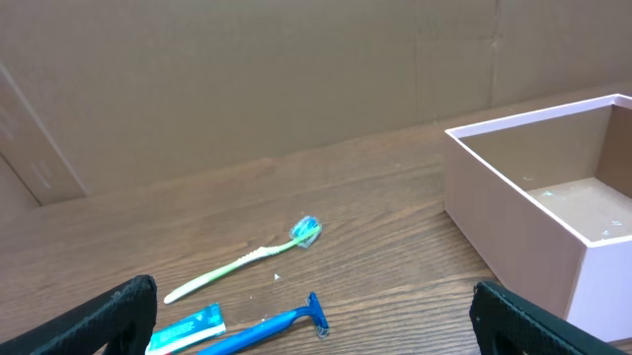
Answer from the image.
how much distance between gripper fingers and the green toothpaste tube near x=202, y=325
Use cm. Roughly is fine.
25 cm.
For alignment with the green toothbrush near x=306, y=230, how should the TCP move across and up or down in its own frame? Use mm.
13 mm left / 154 mm down.
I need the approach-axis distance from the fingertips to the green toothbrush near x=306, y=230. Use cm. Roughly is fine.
25 cm.
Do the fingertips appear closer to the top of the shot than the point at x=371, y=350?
Yes.
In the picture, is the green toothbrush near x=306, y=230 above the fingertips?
Yes.
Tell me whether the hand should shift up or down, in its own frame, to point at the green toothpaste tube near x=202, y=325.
Down.
